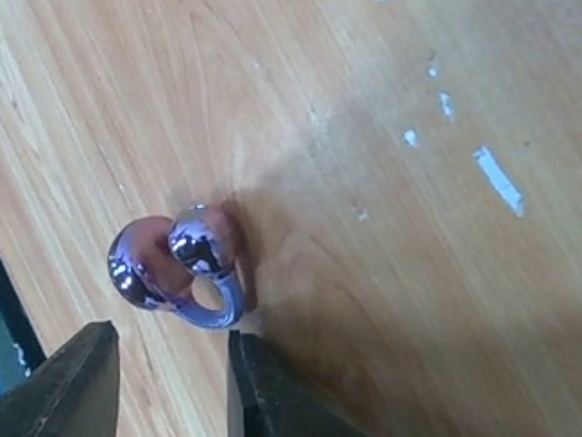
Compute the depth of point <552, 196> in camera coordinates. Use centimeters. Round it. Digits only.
9
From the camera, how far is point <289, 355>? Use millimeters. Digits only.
141
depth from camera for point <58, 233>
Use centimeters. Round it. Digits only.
21
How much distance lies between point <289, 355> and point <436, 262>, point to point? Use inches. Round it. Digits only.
2
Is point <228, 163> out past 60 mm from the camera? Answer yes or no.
Yes.
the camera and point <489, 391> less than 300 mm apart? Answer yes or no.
Yes.
